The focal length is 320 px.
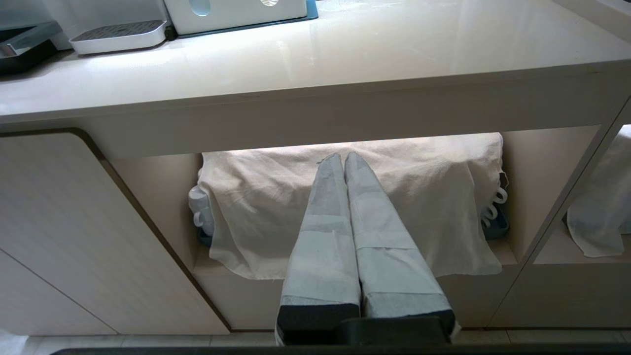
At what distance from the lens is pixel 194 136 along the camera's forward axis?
522 millimetres

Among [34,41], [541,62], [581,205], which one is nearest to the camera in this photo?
[541,62]

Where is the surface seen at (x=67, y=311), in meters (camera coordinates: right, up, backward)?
(-0.806, -0.423, -1.029)

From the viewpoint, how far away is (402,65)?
1.536 ft

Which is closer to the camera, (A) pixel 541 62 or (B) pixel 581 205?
(A) pixel 541 62

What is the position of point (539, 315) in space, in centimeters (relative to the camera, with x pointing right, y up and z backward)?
(66.7, -40.8, -96.2)

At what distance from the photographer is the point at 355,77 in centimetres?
45.5

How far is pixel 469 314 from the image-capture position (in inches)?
38.41

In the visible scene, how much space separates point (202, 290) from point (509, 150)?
0.879m

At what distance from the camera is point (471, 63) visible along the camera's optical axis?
0.450m

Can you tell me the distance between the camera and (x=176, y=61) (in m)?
0.589

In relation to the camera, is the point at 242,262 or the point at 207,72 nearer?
the point at 207,72

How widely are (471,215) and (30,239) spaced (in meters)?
1.029

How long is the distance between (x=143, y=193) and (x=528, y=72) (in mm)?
702

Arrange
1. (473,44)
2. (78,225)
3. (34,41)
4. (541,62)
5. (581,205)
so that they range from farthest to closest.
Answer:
1. (581,205)
2. (78,225)
3. (34,41)
4. (473,44)
5. (541,62)

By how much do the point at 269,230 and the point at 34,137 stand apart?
0.501m

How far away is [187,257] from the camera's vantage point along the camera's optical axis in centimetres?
81.5

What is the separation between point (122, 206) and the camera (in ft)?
2.110

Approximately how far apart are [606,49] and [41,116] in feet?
2.736

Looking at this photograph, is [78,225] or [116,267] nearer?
[78,225]

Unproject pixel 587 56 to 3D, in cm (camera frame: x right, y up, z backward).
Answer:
(35.9, 16.4, -42.7)

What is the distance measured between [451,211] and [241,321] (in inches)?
29.57

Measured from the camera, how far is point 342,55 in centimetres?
52.0
